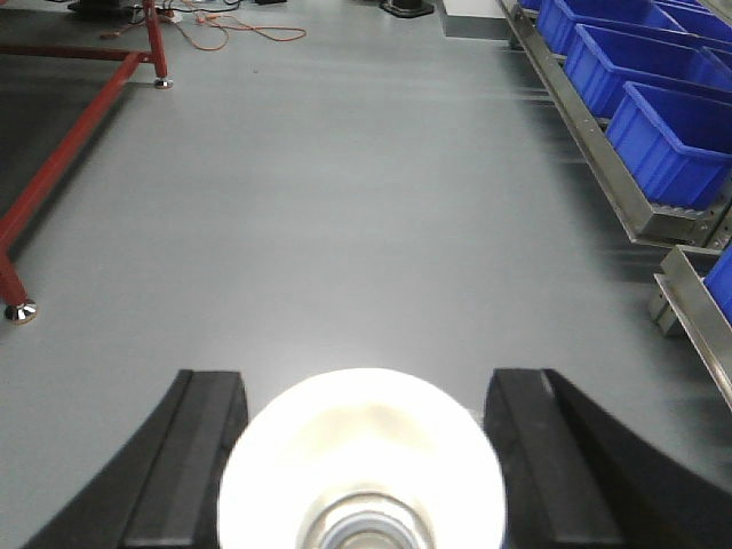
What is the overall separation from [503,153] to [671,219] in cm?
88.6

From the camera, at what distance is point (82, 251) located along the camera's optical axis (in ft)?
5.534

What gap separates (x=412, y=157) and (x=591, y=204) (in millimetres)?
673

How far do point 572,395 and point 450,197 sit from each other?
192.6cm

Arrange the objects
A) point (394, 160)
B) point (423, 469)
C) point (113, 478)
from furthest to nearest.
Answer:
point (394, 160), point (423, 469), point (113, 478)

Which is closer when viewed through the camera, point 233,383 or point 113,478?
point 113,478

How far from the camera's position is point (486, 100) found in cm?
252.3

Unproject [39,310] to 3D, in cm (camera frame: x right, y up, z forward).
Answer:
(-86.7, -14.6, 152.1)

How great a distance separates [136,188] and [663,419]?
1710mm

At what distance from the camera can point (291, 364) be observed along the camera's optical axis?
146.0 cm

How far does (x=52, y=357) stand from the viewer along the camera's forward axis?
4.667 ft

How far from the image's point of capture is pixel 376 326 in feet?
5.148

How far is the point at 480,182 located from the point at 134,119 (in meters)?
1.349

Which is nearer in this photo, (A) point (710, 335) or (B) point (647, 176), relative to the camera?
(A) point (710, 335)

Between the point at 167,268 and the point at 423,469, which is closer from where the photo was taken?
the point at 423,469

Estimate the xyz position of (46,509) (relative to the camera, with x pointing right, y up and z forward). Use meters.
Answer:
(-0.651, -0.519, 1.165)

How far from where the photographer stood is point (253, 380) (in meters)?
1.415

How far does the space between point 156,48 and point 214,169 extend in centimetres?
66.0

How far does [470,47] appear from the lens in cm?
290.8

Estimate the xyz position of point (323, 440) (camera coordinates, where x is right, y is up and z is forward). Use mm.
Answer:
(-9, -39, 120)

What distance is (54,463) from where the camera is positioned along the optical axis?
1.234 metres

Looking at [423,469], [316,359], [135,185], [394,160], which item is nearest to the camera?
[423,469]

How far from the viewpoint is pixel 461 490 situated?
0.108m
